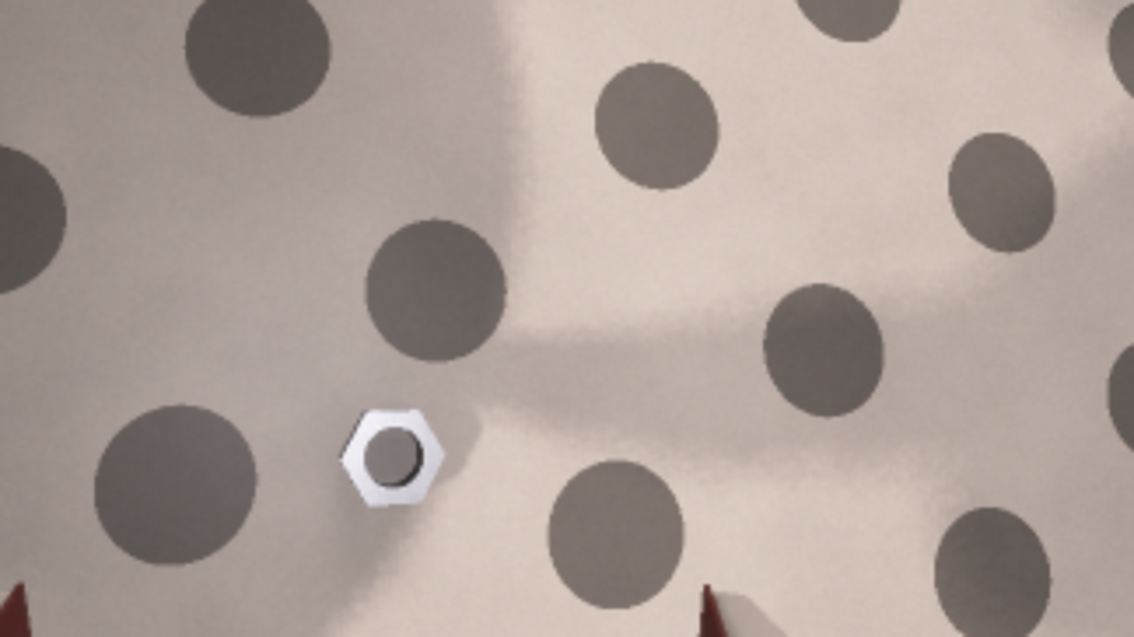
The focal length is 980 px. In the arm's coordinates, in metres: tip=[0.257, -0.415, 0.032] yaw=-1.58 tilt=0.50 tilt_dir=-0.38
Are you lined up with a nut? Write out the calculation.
Nut: at (414, 477)
Spot straight below the gripper: (334, 535)
Offset right in the picture ~ 0.011 m
Offset up in the picture ~ 0.008 m
Picture right, in the arm's axes = (cos(yaw), sin(yaw)) = (cos(-1.58), sin(-1.58)) = (-0.009, -1.000)
Picture up, in the arm's axes = (-sin(yaw), cos(yaw)) = (1.000, -0.009)
Move = offset right * picture right + offset up * picture up = 0.011 * (-0.009, -1.000) + 0.008 * (1.000, -0.009) = (0.008, -0.011) m
Target = tip + move = (0.257, -0.415) + (0.008, -0.011) = (0.265, -0.426) m
Distance to move = sqrt(0.008**2 + (-0.011)**2) = 0.014 m
Lined up (within 0.02 m)? 0.014 < 0.02, so yes
